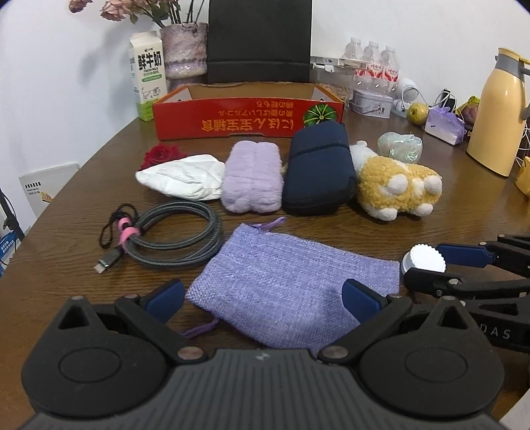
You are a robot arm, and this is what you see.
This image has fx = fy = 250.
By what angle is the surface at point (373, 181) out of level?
Approx. 60 degrees
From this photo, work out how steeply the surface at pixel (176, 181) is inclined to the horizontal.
Approx. 27 degrees
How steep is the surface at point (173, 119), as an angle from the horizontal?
Approx. 87 degrees
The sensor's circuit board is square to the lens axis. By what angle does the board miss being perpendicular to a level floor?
Approx. 38 degrees
